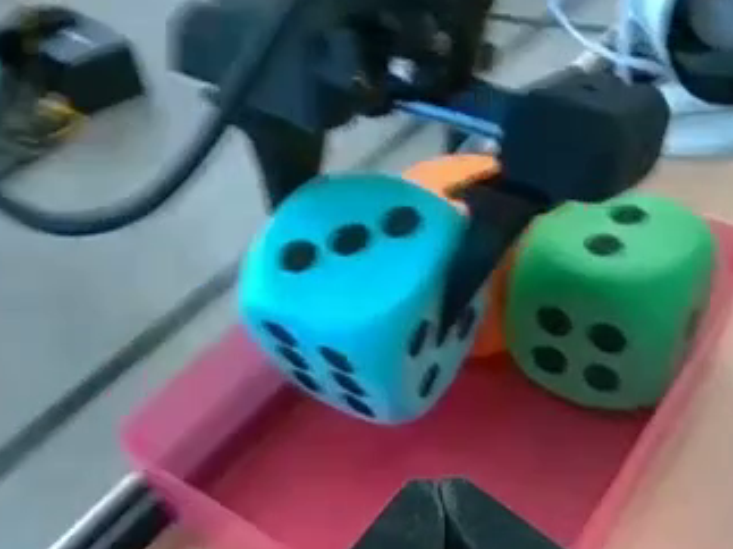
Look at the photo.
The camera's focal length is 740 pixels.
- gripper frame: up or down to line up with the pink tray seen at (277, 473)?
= down
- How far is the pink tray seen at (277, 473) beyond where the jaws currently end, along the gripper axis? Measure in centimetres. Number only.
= 22.6
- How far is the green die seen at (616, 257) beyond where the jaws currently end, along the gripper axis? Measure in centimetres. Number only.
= 22.2
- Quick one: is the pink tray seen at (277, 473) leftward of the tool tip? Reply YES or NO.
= YES
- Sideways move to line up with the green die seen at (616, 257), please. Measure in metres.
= 0.096 right
